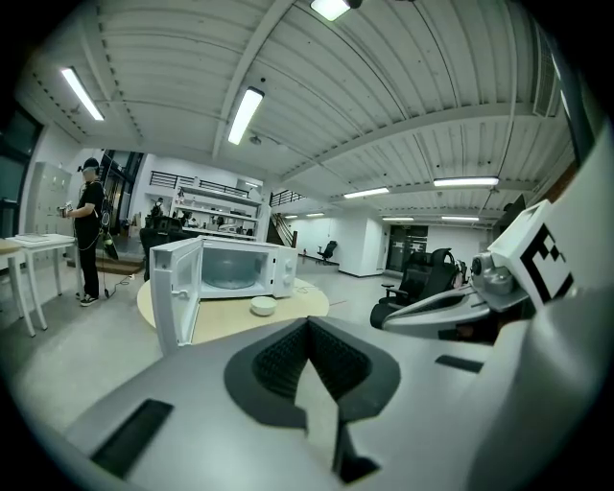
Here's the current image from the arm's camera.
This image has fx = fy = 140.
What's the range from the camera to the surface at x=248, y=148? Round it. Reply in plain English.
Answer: The camera is 272 cm from the surface at x=248, y=148.
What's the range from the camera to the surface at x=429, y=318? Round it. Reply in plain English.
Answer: The camera is 9 cm from the surface at x=429, y=318.
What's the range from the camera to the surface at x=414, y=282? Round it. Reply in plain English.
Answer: The camera is 177 cm from the surface at x=414, y=282.
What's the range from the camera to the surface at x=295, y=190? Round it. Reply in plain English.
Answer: The camera is 447 cm from the surface at x=295, y=190.
